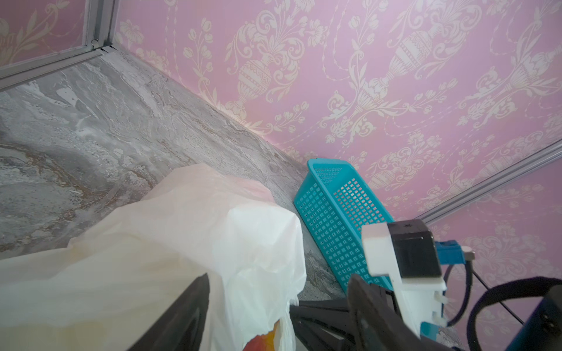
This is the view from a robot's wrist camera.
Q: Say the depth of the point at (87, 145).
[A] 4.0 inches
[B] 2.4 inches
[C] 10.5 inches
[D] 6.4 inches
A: C
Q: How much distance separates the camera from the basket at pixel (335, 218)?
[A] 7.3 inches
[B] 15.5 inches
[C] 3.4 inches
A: B
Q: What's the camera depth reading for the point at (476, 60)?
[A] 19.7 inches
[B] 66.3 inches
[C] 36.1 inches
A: A
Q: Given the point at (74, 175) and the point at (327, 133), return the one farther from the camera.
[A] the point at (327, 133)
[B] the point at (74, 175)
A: A
